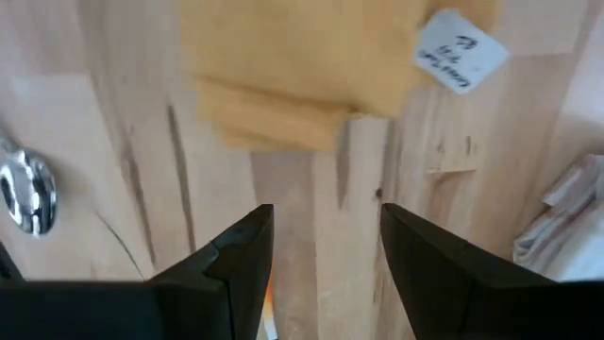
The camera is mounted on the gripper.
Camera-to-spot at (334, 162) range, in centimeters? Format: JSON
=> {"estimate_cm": 22.1}
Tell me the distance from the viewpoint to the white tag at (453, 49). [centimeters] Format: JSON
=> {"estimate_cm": 18.6}
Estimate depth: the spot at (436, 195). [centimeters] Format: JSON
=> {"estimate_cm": 24.5}
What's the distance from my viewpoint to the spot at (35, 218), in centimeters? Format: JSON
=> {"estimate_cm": 19.2}
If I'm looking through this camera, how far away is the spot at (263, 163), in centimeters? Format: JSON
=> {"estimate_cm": 21.5}
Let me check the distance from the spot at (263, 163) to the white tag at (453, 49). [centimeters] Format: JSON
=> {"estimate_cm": 14.2}
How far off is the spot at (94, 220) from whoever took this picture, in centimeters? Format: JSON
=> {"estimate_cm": 21.9}
